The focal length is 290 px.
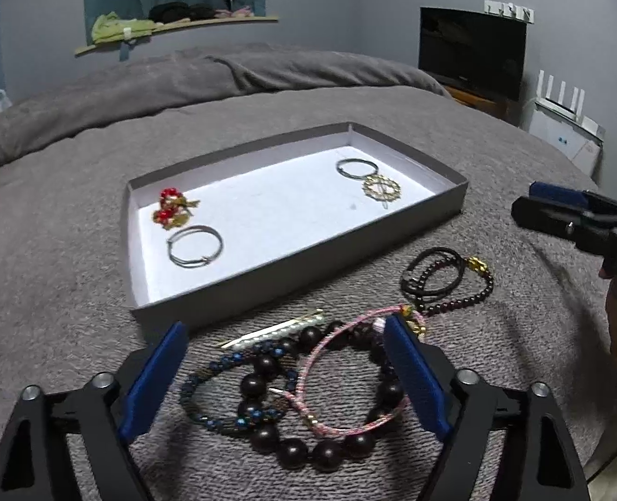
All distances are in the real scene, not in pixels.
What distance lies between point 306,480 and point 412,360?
0.238 feet

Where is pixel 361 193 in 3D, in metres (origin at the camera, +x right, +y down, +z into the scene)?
(0.054, -0.057, 0.281)

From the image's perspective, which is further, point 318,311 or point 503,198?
point 503,198

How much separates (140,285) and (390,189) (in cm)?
24.6

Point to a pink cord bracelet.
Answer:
[346, 428]

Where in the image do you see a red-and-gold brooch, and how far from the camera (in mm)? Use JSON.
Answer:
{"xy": [172, 208], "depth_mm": 257}

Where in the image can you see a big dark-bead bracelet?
(309, 451)

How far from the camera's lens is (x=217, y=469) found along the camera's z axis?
0.096 metres

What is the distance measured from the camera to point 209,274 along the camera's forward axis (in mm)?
200

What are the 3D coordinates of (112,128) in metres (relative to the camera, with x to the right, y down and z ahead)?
(-0.457, -0.289, 0.517)

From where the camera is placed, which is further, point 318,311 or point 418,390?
point 318,311

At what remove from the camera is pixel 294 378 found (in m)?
0.137

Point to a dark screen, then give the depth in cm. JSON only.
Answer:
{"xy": [473, 52], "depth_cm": 108.6}

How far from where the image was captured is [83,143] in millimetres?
461

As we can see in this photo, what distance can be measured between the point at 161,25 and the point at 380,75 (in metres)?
1.797

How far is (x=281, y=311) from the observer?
174mm

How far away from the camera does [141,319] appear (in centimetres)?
13.4

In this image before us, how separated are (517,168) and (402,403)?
42.9cm

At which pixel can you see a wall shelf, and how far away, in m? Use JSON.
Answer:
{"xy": [174, 25], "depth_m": 1.463}

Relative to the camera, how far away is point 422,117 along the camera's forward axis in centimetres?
53.1

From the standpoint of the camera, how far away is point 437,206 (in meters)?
0.225

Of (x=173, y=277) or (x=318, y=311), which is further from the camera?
(x=173, y=277)

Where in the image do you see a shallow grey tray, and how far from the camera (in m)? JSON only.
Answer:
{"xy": [301, 257], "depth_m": 0.168}
